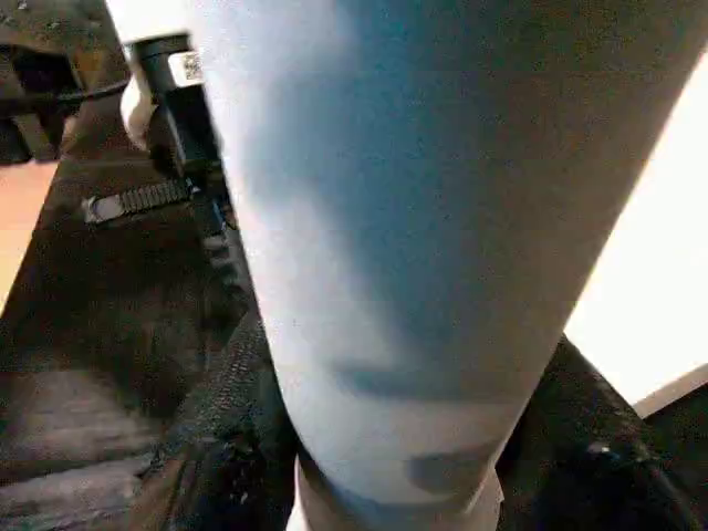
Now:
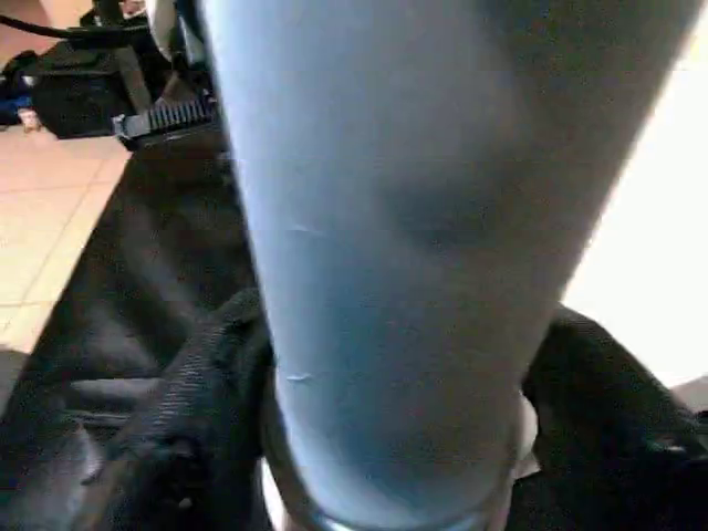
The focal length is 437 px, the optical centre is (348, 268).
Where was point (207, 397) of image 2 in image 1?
on the gripper
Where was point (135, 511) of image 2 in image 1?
on the gripper
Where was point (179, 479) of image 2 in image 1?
on the gripper
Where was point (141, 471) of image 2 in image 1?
on the gripper
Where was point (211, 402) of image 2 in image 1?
on the gripper
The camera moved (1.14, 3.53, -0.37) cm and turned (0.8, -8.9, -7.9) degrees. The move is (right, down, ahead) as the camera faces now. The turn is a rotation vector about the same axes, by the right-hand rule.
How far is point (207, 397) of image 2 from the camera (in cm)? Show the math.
Same point in image 1: it moves with the camera, so can't triangulate
Depth by eye ≈ 6.6 cm
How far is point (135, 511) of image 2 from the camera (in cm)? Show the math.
Same point in image 1: it moves with the camera, so can't triangulate
Depth by eye ≈ 5.3 cm
